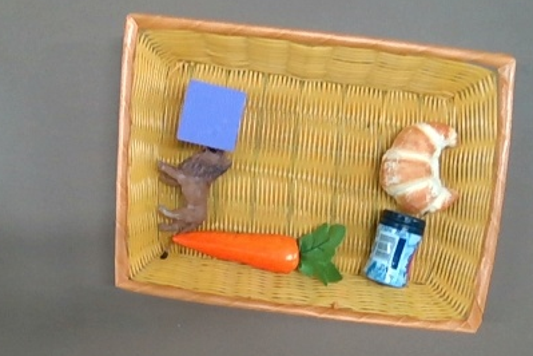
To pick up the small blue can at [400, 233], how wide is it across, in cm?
about 4.2 centimeters
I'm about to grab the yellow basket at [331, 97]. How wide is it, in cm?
about 39.3 centimeters
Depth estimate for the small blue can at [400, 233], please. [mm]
about 549 millimeters
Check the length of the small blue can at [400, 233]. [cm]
about 7.7 centimeters
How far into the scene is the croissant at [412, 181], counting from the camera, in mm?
about 540 millimeters
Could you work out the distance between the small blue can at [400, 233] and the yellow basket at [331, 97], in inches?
about 6.6 inches
